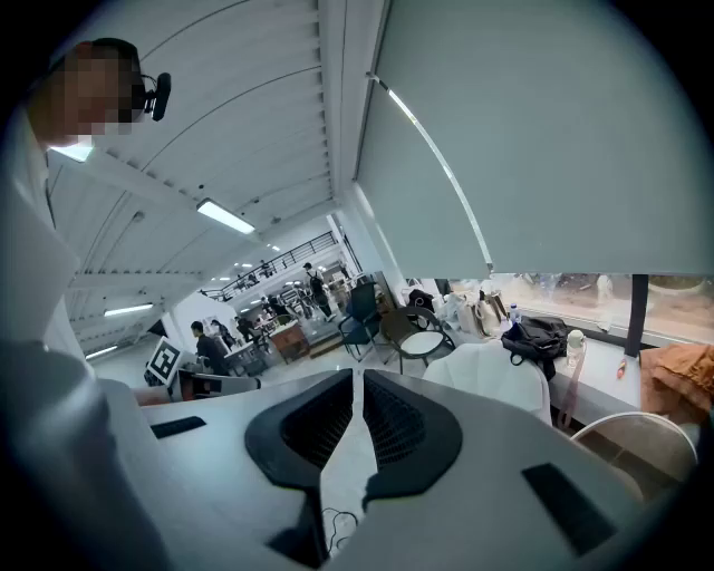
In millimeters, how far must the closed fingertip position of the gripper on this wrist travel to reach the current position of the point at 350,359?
2602

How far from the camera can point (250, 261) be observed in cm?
420.4

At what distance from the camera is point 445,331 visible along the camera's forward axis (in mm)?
1389

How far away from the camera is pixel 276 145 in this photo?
149.8 cm

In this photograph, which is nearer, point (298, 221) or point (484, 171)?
point (484, 171)

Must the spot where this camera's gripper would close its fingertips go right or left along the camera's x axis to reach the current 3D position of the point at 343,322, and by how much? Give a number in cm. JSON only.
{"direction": "left", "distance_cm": 18.0}

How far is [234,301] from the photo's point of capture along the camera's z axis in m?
4.18

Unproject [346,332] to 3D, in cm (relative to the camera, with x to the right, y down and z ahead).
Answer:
(-14.1, 61.8, 229.0)

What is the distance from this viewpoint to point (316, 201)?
10.960ft

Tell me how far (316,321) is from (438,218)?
3.68 metres

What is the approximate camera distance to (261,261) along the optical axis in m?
4.26

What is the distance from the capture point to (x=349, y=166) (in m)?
2.18

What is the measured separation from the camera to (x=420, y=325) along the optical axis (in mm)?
1929

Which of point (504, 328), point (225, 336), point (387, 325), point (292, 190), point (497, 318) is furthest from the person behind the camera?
point (225, 336)

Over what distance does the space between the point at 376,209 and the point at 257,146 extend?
175.7 cm

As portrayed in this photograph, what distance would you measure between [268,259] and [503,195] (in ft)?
15.83

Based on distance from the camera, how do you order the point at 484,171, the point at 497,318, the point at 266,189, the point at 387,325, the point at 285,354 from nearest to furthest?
the point at 484,171 < the point at 497,318 < the point at 387,325 < the point at 266,189 < the point at 285,354

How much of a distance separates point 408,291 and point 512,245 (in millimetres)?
1448

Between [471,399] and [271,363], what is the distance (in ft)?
14.95

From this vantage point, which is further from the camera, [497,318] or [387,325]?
[387,325]

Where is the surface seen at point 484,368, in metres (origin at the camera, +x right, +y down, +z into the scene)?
(0.680, 0.427, 0.721)

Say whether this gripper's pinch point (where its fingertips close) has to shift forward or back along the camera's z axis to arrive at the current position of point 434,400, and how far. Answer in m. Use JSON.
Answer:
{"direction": "back", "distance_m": 0.041}

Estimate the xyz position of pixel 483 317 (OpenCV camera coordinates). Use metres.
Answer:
(0.845, 0.193, 0.964)

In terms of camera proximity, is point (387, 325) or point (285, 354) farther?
point (285, 354)

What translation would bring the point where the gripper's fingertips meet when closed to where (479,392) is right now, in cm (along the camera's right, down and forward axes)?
(69.7, 53.2, 63.3)

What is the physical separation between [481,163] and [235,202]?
2856mm

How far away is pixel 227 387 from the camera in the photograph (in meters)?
0.19
